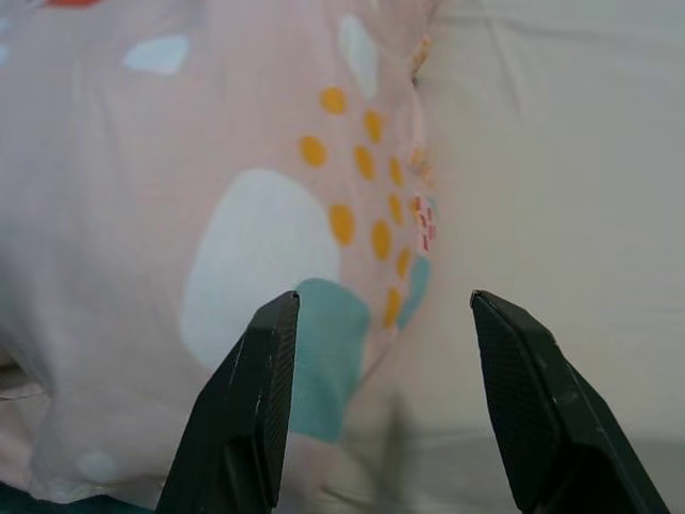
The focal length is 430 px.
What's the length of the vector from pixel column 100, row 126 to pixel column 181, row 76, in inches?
About 1.4 inches.
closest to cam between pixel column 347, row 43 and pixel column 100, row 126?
Pixel column 100, row 126.
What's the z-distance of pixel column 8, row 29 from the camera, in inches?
About 6.9 inches.
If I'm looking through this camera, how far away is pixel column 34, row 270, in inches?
About 5.4 inches.
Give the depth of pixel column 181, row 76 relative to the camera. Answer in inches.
About 6.3 inches.
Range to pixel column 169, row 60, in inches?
About 6.4 inches.
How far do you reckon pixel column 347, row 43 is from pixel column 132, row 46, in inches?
About 3.4 inches.
